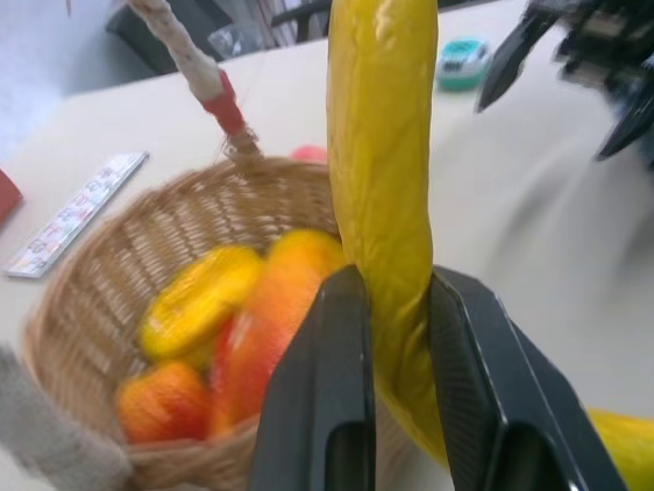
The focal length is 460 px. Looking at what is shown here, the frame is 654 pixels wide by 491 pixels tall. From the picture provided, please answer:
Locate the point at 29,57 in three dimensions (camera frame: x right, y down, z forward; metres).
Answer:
(-0.552, -0.350, 0.864)

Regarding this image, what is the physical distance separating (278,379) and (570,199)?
1.099 feet

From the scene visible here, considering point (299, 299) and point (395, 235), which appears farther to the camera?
point (299, 299)

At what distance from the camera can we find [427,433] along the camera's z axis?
92 millimetres

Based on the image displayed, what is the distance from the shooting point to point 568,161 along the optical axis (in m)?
0.365

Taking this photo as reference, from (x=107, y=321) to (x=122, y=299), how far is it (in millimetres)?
18

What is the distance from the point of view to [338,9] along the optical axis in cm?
9.5

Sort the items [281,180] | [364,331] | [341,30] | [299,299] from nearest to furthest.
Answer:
[364,331] < [341,30] < [299,299] < [281,180]

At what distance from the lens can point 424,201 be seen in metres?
0.088

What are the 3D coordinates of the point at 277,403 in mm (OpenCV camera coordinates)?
(-7, 21, 62)

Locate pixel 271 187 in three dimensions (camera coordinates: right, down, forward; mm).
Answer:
(-38, -40, 319)

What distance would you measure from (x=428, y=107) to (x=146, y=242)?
27.1 cm

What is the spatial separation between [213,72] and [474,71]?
0.313 metres

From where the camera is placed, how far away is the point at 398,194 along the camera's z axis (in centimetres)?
8.7

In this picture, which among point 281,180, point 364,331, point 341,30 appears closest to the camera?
point 364,331

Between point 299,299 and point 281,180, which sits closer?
point 299,299

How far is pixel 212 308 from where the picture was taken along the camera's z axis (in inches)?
11.03

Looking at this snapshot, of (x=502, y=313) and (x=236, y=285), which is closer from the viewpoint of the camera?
(x=502, y=313)

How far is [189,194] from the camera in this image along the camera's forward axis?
1.059ft

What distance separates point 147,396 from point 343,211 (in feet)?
0.681

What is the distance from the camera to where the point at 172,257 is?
32.6 centimetres

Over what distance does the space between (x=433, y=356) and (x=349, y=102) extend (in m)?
0.051

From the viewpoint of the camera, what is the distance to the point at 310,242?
0.277 metres
